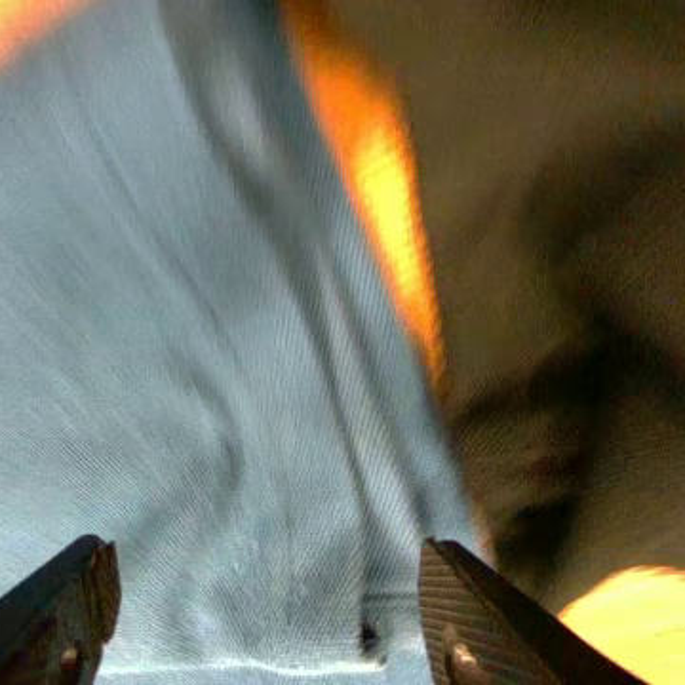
<question>what correction lines the end effector up with the blue cloth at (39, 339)? horizontal and vertical
[metres] Count left and down as positive.</question>
<answer>[0.055, -0.010]</answer>
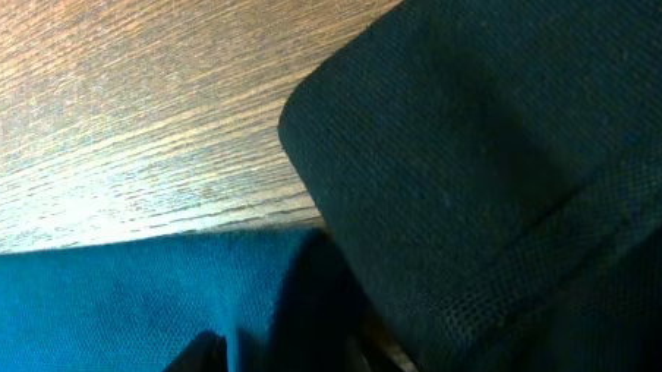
<question>what correction lines the end effector up with the fabric at (517, 135)? horizontal and vertical
[metres] Use signs: + is left and down.</question>
<answer>[-0.044, -0.042]</answer>
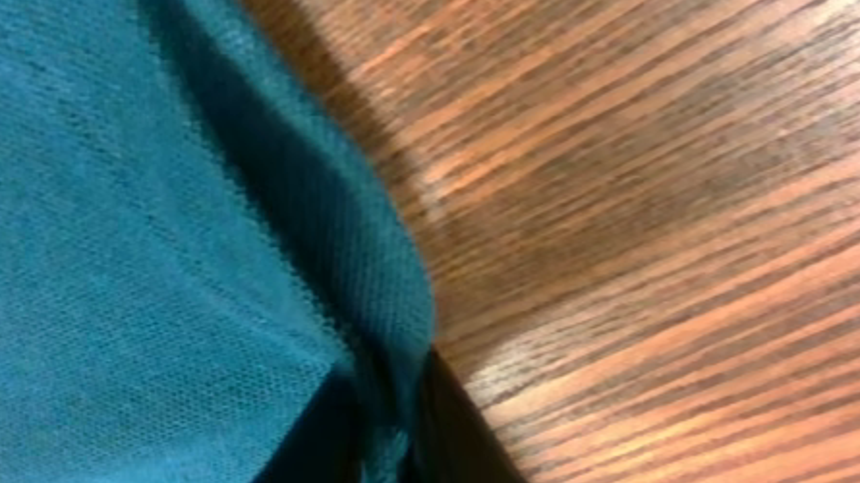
<question>what correction lines the end effector up with the fabric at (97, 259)? horizontal and vertical
[metres] Positive means left and down.</question>
<answer>[0.042, -0.020]</answer>
